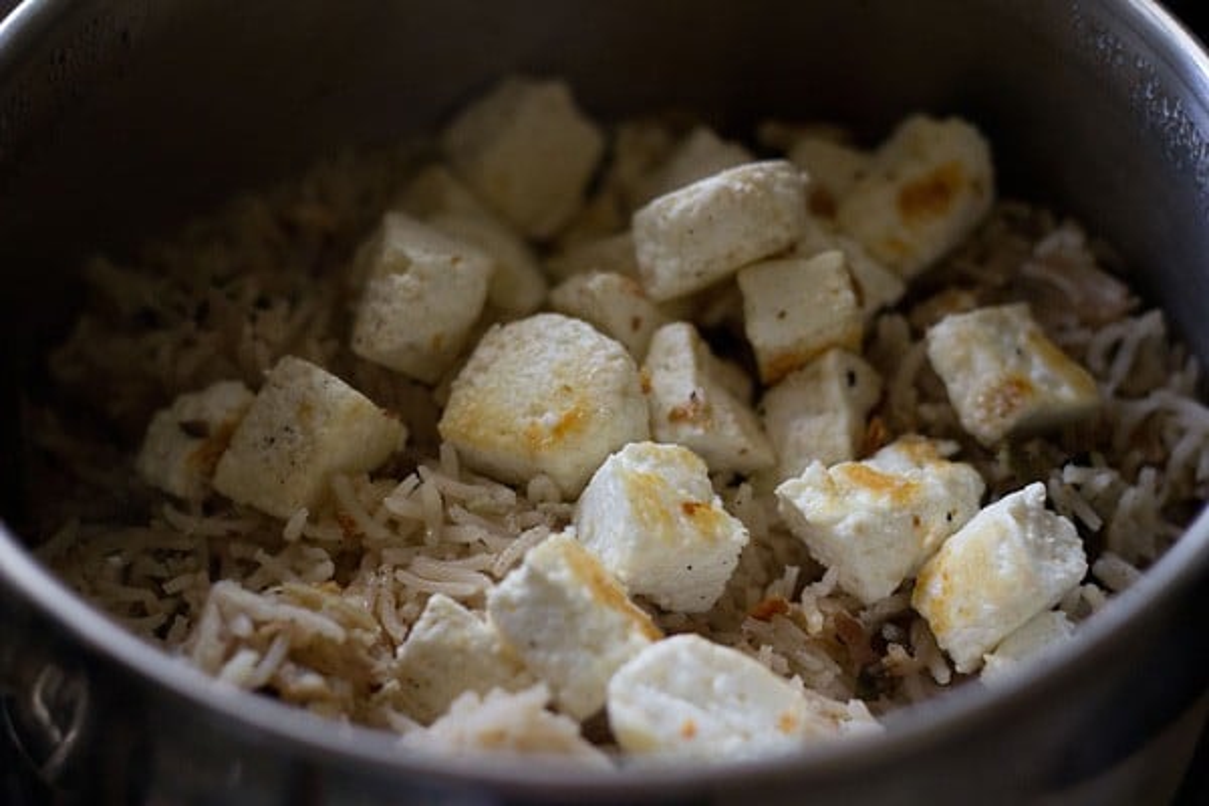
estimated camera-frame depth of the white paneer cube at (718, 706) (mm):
313
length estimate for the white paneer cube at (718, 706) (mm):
34
